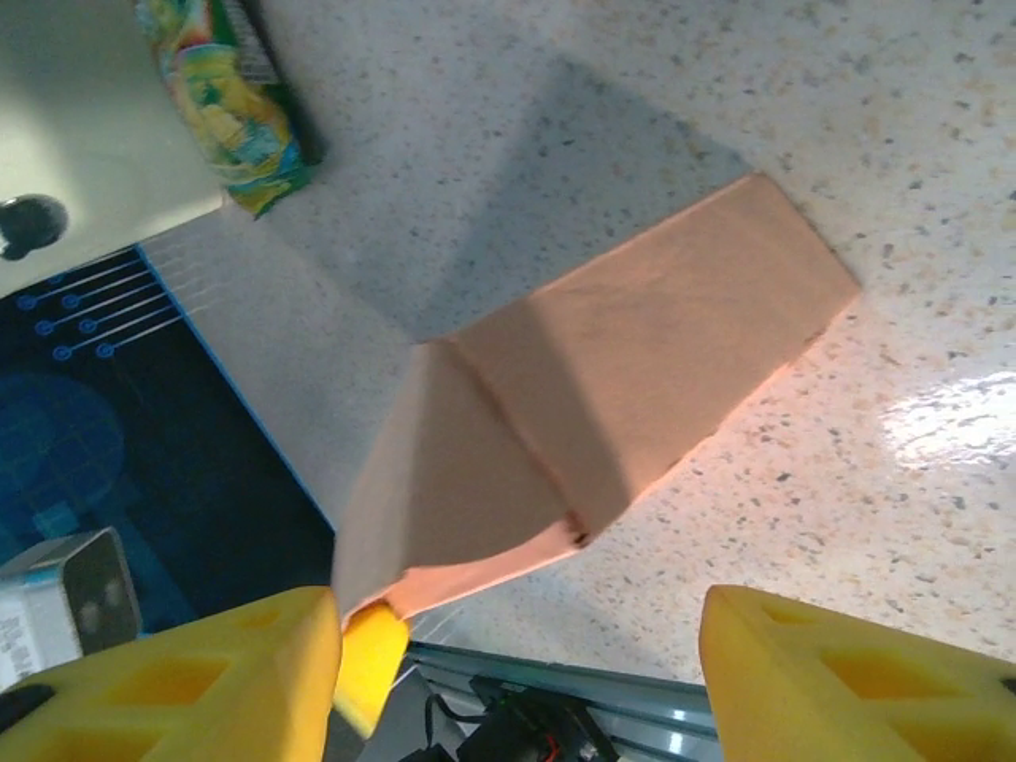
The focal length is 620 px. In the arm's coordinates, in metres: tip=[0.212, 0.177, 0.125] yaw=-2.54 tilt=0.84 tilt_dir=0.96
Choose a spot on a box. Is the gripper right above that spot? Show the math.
Box: pixel (635, 381)
Where the gripper would land: (624, 521)
Offset right in the image ≈ -0.013 m
Offset up in the image ≈ 0.013 m
Image right, in the arm's axes = (cos(yaw), sin(yaw)) = (cos(-2.54), sin(-2.54)) = (-0.824, -0.566)
Image up, in the arm's axes = (-sin(yaw), cos(yaw)) = (0.566, -0.824)
Move = offset right · image right + offset up · image up = -0.013 · (-0.824, -0.566) + 0.013 · (0.566, -0.824) = (0.018, -0.003) m
Target = tip + move = (0.212, 0.177) + (0.018, -0.003) = (0.230, 0.174) m
Distance to move = √(0.018² + (-0.003)²) = 0.018 m
Lined up (within 0.02 m)? 0.018 < 0.02, so yes
